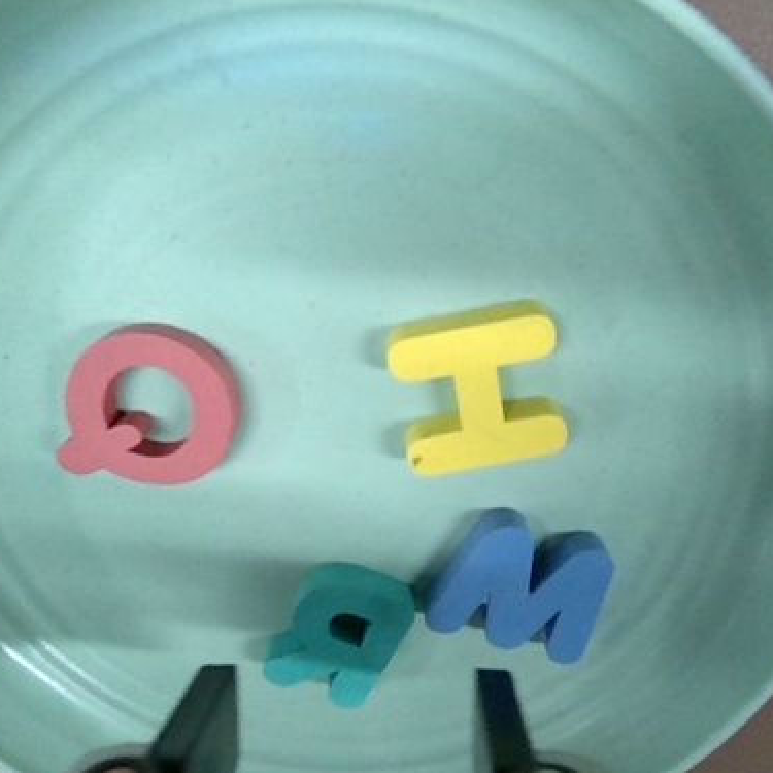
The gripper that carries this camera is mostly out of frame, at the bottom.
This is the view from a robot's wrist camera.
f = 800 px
(1) How far left or right of the fingertips is the mint green plate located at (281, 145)? Give it in cm.
Solution: Left: 1.1 cm.
(2) What's the vertical misalignment between the gripper heading and the mint green plate, seen in the wrist cam? Give it in cm.
Solution: Up: 11.5 cm.
